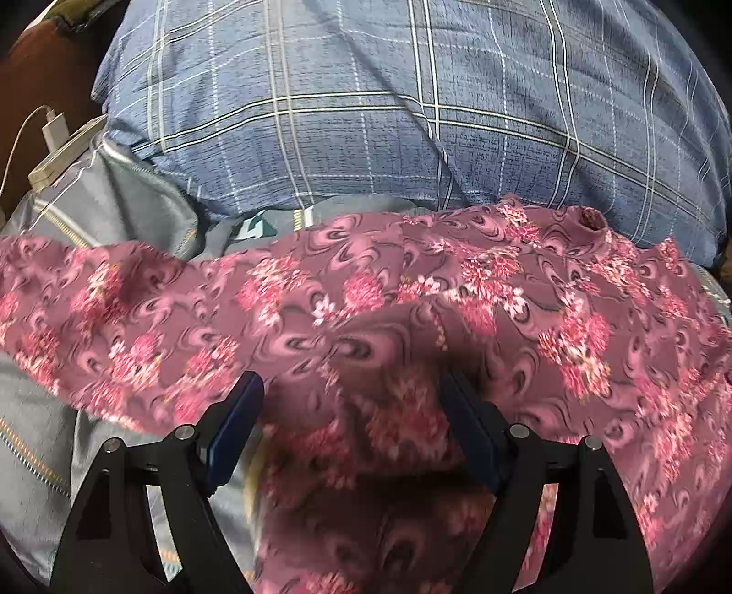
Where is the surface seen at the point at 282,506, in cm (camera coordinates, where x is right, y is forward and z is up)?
(-3.7, 9.6, -9.4)

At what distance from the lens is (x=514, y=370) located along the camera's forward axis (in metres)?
0.115

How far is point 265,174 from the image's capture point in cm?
24.7

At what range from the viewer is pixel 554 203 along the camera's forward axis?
0.737ft

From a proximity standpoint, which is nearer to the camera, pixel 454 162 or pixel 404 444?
pixel 404 444

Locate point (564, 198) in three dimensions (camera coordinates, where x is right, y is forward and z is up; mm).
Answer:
(197, 216, 98)

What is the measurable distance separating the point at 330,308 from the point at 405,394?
66 mm

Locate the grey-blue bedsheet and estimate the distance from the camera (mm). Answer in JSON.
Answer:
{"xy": [137, 210], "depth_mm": 211}

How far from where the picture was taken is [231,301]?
0.184 metres

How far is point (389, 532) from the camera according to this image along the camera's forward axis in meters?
0.083

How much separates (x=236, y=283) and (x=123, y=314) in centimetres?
10.5

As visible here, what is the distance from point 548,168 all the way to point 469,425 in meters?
0.246

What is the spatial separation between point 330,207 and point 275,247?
0.070 metres

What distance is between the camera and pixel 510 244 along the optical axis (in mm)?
182

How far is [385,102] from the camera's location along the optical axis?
199mm

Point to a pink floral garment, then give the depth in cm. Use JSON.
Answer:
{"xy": [412, 297], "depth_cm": 15.1}

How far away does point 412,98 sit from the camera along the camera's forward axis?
7.63 inches

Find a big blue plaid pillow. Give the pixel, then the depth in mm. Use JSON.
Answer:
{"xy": [366, 114], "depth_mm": 209}

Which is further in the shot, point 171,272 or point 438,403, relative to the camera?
point 171,272

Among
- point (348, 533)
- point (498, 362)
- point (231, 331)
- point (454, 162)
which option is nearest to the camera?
point (348, 533)
